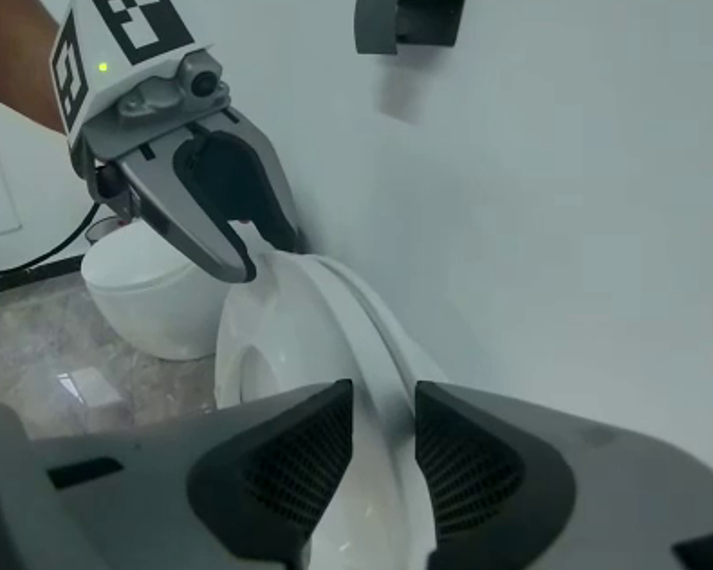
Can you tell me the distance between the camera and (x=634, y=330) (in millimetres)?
242

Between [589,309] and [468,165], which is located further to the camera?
[468,165]

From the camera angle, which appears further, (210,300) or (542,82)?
(210,300)

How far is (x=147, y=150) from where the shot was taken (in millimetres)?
138

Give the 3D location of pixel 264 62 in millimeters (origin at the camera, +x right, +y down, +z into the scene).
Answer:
(-466, -1041, 1034)

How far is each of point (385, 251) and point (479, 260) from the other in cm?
28.2

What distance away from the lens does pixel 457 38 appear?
0.318m

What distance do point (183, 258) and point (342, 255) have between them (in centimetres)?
49.8

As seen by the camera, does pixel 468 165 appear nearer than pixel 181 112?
No

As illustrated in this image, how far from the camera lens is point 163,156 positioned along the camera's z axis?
14.0 cm

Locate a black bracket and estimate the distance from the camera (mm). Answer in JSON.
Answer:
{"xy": [408, 2], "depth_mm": 292}

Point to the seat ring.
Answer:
(329,327)

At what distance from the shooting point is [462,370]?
0.560 m

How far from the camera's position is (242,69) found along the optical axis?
104.3cm

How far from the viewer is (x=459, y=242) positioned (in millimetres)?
471

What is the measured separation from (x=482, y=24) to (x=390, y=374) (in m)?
0.483

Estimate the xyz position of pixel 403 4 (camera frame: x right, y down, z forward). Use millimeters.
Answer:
(63, -434, 293)

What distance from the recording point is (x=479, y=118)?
13.77 inches

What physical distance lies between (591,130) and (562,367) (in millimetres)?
338
